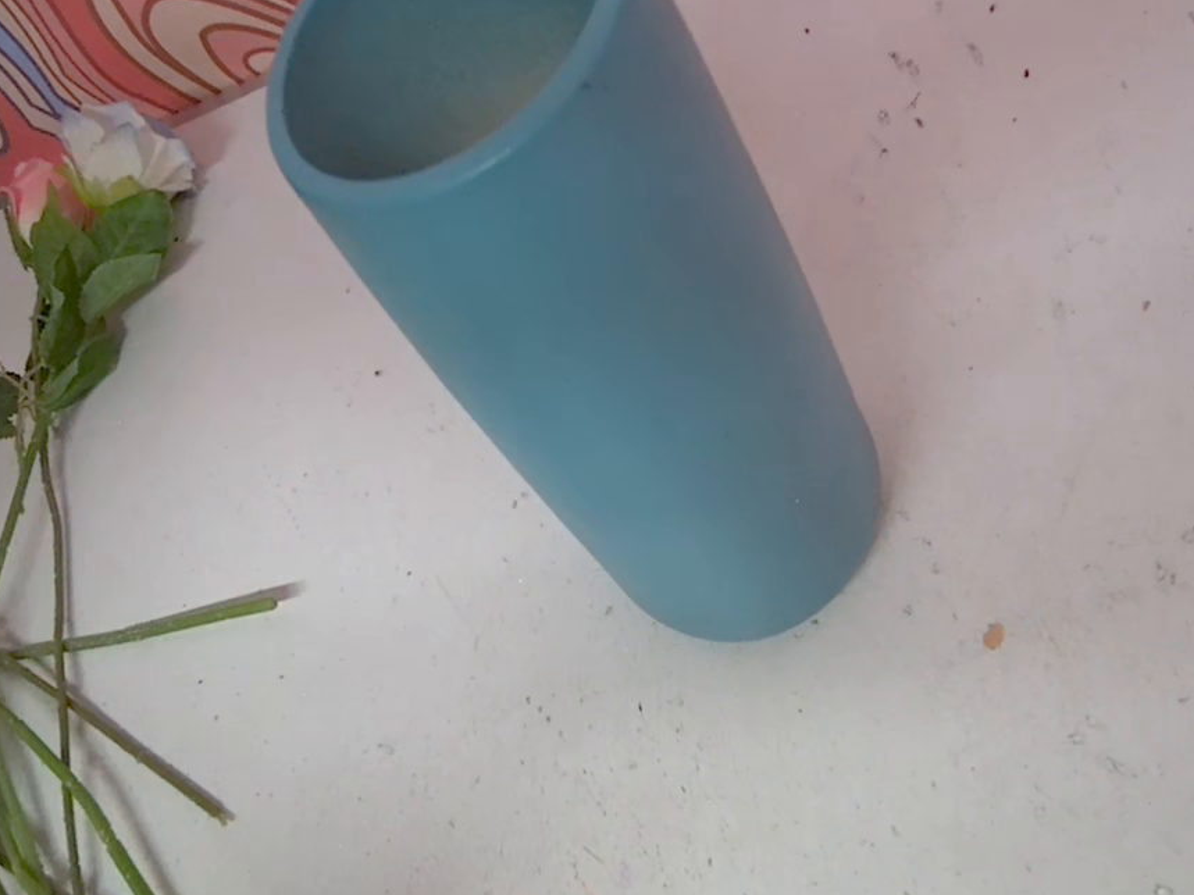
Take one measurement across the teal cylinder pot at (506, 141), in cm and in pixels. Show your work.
True span ~ 7.5 cm
Edge pixels: (422, 352), (757, 178)
Span in pixels = sqrt((757 - 422)**2 + (352 - 178)**2) = 377 px
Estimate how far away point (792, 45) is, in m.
0.417
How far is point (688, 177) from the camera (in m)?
0.169
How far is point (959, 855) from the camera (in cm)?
27.9
